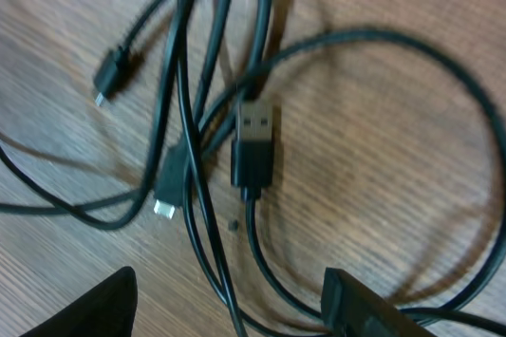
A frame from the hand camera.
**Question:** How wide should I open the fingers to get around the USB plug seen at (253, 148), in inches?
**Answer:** 0.6

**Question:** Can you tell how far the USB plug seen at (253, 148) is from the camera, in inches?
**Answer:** 4.1

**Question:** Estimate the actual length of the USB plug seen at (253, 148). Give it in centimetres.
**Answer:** 3.4

